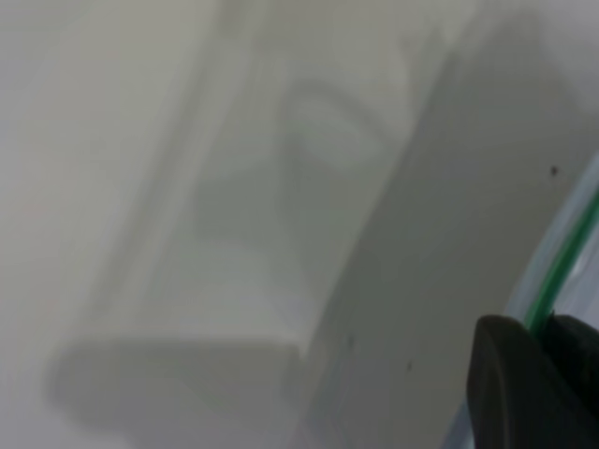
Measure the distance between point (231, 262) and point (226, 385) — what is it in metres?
0.052

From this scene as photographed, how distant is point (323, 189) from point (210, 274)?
65 millimetres

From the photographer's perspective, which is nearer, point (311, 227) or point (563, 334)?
point (563, 334)

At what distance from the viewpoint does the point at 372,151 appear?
0.273 m

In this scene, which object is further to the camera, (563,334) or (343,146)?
(343,146)

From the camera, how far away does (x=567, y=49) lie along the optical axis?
11.81 inches

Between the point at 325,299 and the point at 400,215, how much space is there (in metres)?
0.054

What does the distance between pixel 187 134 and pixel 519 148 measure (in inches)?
6.34

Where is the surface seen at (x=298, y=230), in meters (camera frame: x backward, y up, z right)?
(-0.257, 0.000, -0.004)

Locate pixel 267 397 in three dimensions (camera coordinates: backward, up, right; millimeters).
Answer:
(-241, -70, -16)

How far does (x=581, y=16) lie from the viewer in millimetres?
306

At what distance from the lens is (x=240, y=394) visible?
239mm

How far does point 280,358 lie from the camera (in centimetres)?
24.5

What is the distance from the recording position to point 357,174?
269mm

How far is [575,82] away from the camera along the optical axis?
0.297 meters

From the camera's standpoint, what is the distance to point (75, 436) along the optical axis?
0.226 metres

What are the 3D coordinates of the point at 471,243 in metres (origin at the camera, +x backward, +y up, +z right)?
(-0.274, -0.006, 0.079)

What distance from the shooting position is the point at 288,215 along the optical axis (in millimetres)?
258

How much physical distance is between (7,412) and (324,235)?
0.478 ft

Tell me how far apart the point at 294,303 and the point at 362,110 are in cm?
9.9

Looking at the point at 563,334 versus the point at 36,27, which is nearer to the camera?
the point at 563,334
